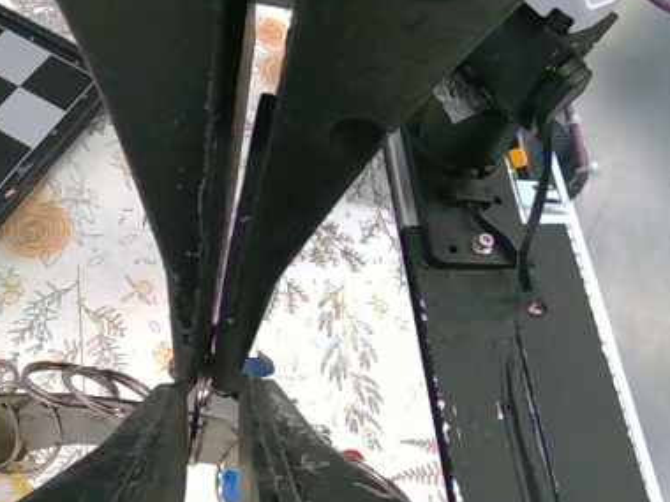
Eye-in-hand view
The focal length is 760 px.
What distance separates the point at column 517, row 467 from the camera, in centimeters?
45.2

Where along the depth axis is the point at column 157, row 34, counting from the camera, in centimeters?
8.7

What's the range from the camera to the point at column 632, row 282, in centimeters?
54.7

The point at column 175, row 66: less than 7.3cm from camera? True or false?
false

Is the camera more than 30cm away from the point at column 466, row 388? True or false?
true

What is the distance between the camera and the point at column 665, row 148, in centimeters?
62.7

